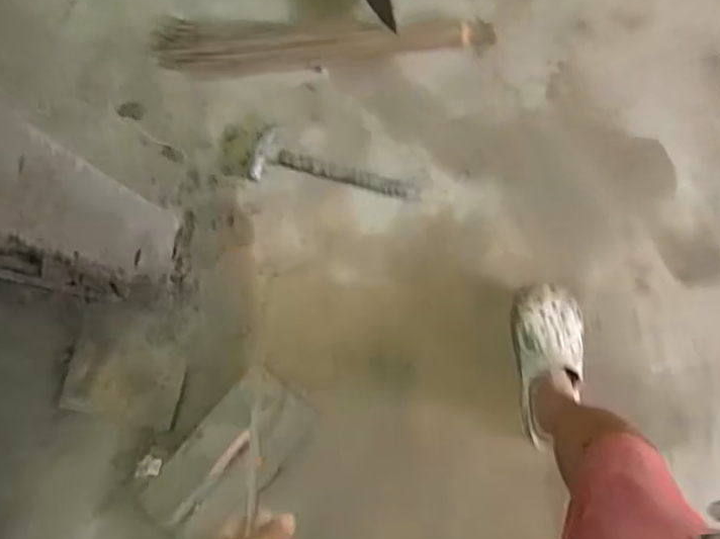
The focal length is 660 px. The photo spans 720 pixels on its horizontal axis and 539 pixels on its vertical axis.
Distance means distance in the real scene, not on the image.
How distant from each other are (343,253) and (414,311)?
182 mm

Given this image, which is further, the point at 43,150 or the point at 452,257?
the point at 452,257

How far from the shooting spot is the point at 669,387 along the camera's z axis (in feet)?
3.961

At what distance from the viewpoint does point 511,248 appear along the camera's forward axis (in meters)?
1.283

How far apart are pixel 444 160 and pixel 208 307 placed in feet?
1.824

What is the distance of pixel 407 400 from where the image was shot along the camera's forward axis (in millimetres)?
1316

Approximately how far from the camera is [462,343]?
4.274ft

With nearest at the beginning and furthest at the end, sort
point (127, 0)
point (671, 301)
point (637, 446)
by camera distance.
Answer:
point (637, 446) < point (671, 301) < point (127, 0)

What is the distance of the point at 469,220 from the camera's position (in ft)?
4.229

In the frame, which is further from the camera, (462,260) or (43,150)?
(462,260)

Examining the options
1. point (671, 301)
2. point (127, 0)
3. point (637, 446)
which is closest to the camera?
point (637, 446)

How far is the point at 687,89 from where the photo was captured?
1283mm

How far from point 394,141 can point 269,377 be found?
1.768ft

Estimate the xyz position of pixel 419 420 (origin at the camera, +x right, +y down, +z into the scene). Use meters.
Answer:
(0.116, 0.296, 1.311)

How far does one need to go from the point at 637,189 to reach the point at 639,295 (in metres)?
0.205

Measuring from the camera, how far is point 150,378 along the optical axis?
1.279 metres

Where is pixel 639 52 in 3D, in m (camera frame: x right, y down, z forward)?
(0.553, -0.431, 1.319)

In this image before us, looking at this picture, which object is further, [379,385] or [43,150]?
[379,385]

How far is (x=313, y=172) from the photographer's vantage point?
130.1cm

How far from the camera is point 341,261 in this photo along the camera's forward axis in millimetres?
1310

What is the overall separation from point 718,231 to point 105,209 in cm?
107.6

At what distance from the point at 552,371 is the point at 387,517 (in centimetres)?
42.6

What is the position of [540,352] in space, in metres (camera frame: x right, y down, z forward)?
(0.311, 0.143, 1.154)
